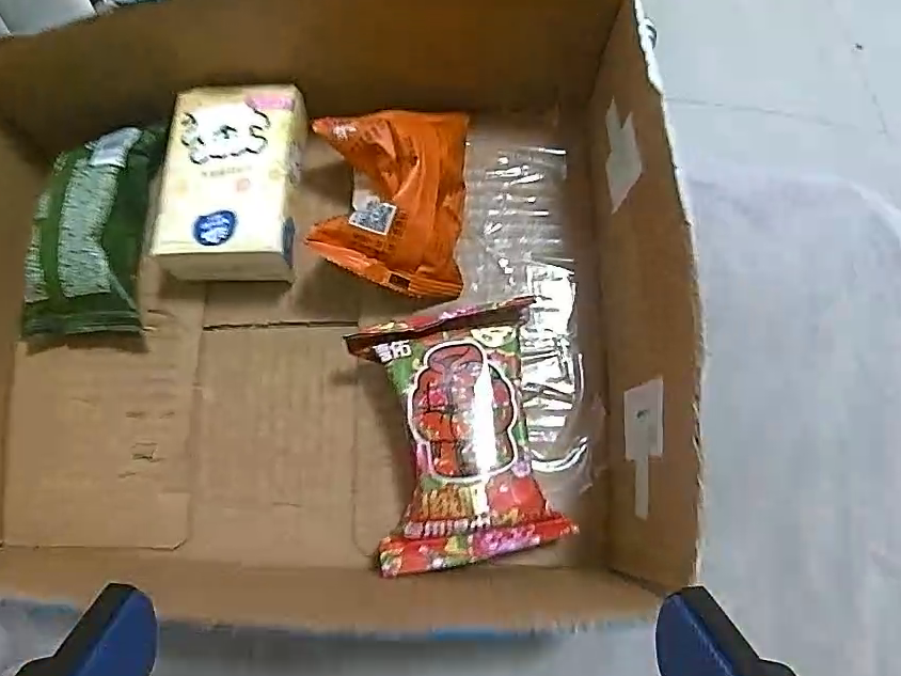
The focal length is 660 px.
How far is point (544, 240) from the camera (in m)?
0.318
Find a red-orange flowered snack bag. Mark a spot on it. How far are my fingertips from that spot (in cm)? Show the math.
Where the fingertips would meet: at (410, 588), depth ≈ 12.9 cm
Red-orange flowered snack bag: at (476, 505), depth ≈ 27.1 cm
Ahead = object depth - fingertip depth = 27.1 - 12.9 = 14.2 cm
Right of the fingertips ≈ 2.9 cm
Down from the fingertips ≈ 0.5 cm
Distance = sqrt(ahead^2 + right^2 + down^2) = sqrt(14.2^2 + 2.9^2 + 0.5^2) = 14.5 cm
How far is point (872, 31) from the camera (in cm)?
115.7
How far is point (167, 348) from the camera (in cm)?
32.5
